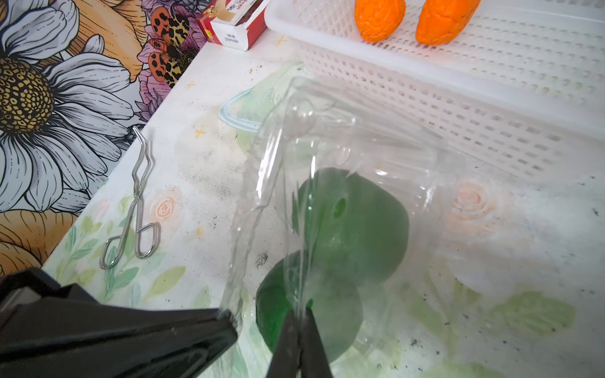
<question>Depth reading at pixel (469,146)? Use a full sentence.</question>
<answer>The range from the camera to pixel (469,146) is 202 mm.</answer>
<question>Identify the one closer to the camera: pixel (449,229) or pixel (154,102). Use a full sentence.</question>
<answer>When pixel (449,229) and pixel (154,102) are compared by distance to the camera, the closer is pixel (449,229).</answer>
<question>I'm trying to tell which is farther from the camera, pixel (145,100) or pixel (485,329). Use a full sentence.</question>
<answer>From the camera's viewpoint, the farther of pixel (145,100) and pixel (485,329) is pixel (145,100).</answer>
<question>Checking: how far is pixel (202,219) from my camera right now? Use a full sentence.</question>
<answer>In this image, the depth of pixel (202,219) is roughly 290 mm.</answer>
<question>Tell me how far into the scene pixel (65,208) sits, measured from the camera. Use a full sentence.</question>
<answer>Pixel (65,208) lies at roughly 408 mm from the camera.</answer>
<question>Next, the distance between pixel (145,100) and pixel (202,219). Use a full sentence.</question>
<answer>A string stretched from pixel (145,100) to pixel (202,219) would measure 351 mm.</answer>
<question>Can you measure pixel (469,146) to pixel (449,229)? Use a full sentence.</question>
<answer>Going straight from pixel (469,146) to pixel (449,229) covers 76 mm.</answer>
